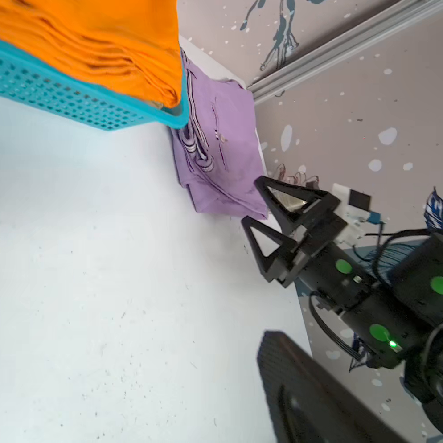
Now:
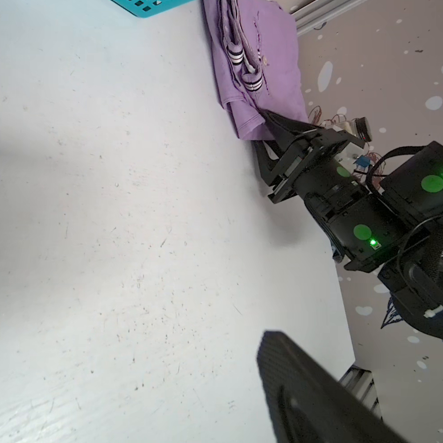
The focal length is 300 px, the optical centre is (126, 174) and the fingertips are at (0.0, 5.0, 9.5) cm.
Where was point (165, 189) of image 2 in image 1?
[126, 268]
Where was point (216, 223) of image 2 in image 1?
[174, 289]
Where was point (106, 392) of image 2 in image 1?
[73, 441]
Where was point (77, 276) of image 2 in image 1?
[51, 350]
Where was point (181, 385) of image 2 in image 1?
[137, 433]
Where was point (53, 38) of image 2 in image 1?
[36, 166]
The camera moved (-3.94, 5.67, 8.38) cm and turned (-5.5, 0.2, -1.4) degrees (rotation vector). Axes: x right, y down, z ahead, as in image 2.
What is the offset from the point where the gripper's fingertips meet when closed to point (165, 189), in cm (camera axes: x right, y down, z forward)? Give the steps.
Match in image 1: (126, 268)
Lens distortion: small, but non-square pixels can throw off triangulation
Depth by eye ≈ 28.0 cm
Right of the camera = (x − centre x) × depth ÷ focal length = (165 − 126) × 28.0 ÷ 300 = 3.6 cm
Down from the camera = (y − centre y) × depth ÷ focal length = (189 − 174) × 28.0 ÷ 300 = 1.4 cm
From the fingertips = (right, down, depth) − fingertips = (3.6, 1.4, 28.0) − (0.0, 5.0, 9.5) = (3.6, -3.6, 18.5) cm
Between the fingers? no
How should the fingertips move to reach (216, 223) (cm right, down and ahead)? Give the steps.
Match in image 1: (174, 289)
Lens distortion: small
Without the rotation = (174, 289) rotated by (5.5, -0.2, 1.4) degrees = (169, 258)
Shift in x = 169 − 216 = -47 px
Pixels from centre = 169 − 126 = 43 px
Depth = (focal length × move right − pixels from centre × move ahead) ÷ shift = (300 × (-3.94) − 43 × 8.38) ÷ (-47) = (-1182 − 360.34) ÷ (-47) = -1542.34 ÷ (-47) = 32.8 cm
Right of the camera ≈ 9.9 cm
Down from the camera ≈ 5.1 cm
From the fingertips = (right, down, depth) − fingertips = (9.9, 5.1, 32.8) − (0.0, 5.0, 9.5) = (9.9, 0.1, 23.3) cm
Between the fingers? no
